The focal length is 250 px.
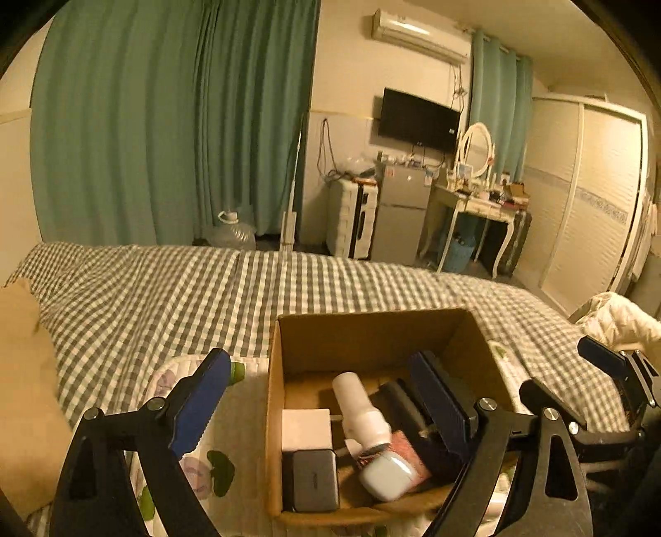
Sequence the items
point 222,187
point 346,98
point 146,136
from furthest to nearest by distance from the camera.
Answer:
point 222,187
point 346,98
point 146,136

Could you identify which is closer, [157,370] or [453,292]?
[157,370]

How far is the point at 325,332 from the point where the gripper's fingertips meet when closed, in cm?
12.6

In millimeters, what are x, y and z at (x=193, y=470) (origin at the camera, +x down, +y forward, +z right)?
(184, 176, -125)

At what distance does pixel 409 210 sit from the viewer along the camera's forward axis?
1.76 m

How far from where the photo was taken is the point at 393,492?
170 millimetres

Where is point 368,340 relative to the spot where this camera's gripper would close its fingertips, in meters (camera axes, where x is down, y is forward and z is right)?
(0.029, 0.140, 0.053)

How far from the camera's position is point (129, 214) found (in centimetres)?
95.4

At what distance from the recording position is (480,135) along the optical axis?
5.418 feet

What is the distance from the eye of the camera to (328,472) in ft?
0.60

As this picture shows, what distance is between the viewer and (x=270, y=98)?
5.236ft

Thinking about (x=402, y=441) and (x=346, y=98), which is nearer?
(x=402, y=441)

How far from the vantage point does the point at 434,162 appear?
1868mm

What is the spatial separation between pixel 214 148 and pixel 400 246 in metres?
1.72

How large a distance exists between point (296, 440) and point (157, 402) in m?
0.19

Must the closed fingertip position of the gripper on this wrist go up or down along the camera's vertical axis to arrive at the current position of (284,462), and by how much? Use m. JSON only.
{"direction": "down", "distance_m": 0.138}

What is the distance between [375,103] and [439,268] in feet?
4.77

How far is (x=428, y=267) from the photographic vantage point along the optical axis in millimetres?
2045

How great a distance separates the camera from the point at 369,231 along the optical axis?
5.858ft

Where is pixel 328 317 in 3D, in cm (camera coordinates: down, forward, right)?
(3.3, 24.3, 0.8)

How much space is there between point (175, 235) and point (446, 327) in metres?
1.78

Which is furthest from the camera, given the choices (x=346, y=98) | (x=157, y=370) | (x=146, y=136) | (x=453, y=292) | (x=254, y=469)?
(x=346, y=98)

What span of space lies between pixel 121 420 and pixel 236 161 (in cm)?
217.0

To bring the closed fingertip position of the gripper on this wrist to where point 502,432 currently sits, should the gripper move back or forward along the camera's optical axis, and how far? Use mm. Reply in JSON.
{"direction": "back", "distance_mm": 77}

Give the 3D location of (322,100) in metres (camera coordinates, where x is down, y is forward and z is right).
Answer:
(-1.417, 1.615, 0.011)

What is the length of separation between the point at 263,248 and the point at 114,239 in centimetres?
125.5

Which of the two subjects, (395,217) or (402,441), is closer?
(402,441)
